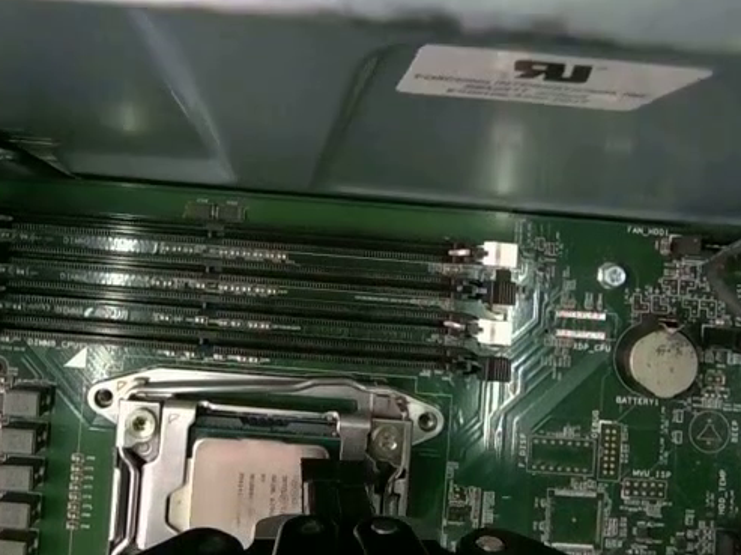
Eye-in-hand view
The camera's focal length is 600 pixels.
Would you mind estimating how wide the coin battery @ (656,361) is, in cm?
2.3 centimetres
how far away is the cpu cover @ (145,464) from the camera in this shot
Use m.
0.167 metres
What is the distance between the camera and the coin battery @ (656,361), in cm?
16.9 centimetres
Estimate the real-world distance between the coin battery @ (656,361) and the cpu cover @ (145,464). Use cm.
14.9 centimetres
